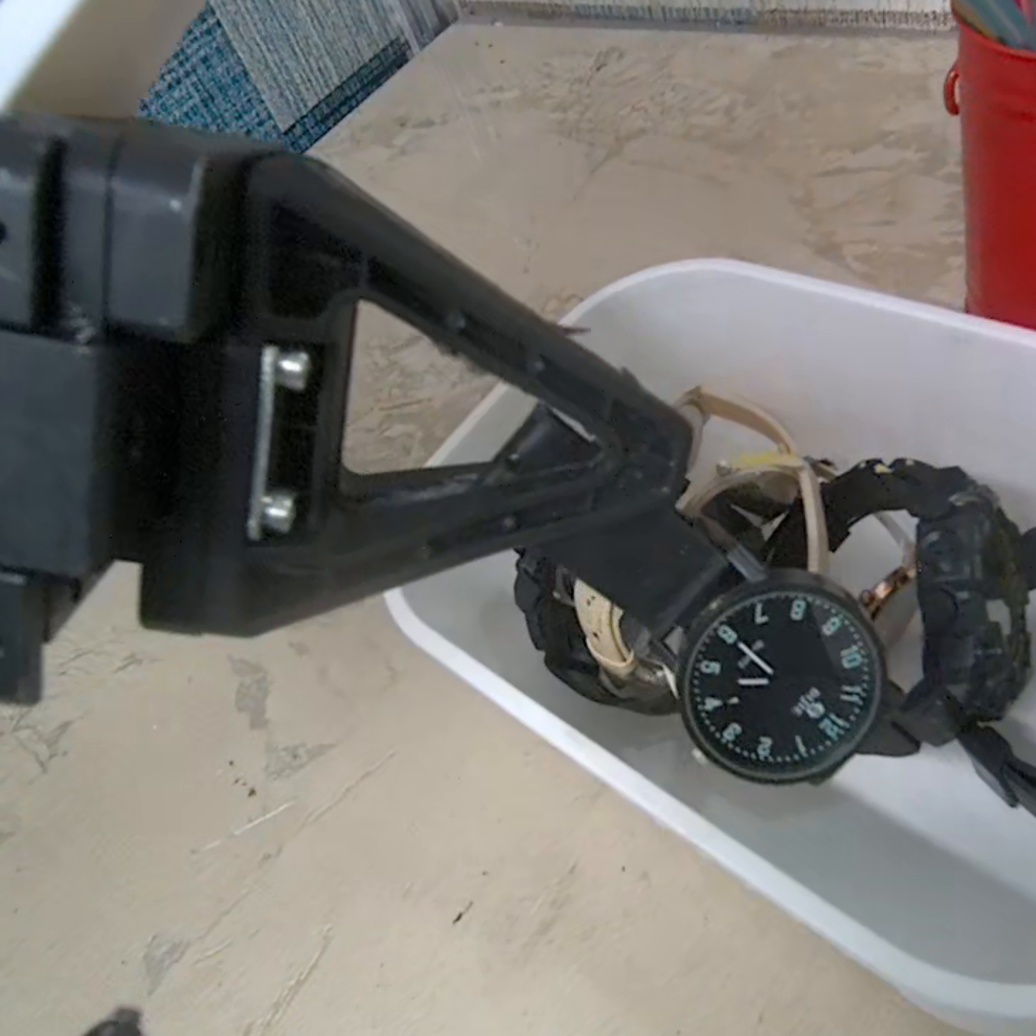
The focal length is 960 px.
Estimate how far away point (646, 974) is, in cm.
26.7
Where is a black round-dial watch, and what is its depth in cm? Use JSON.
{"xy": [775, 683], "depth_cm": 20.2}
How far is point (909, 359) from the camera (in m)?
0.304
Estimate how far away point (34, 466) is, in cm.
11.5
